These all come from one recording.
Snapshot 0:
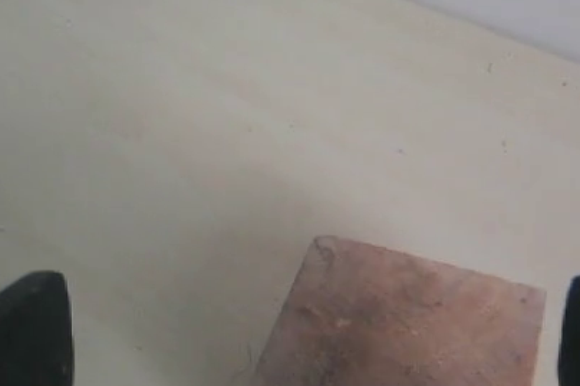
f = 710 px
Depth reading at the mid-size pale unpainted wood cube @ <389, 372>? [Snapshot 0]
15.8 centimeters
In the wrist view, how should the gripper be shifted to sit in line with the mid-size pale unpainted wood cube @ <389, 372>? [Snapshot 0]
right 1.7 centimeters, then down 3.4 centimeters
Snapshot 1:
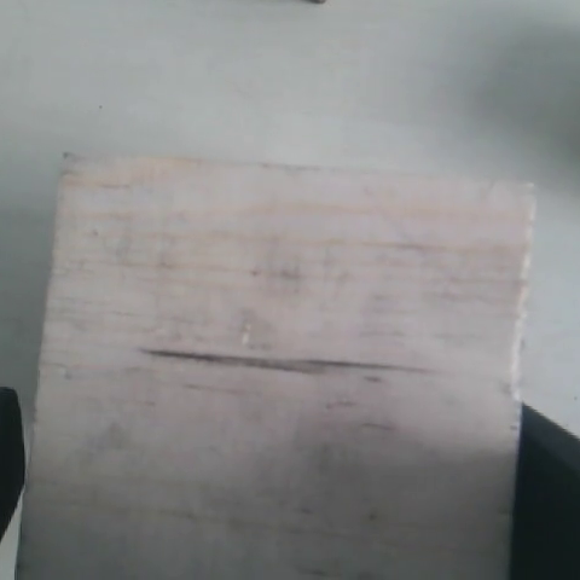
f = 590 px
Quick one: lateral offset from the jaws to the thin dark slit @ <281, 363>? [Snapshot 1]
right 0.7 centimeters
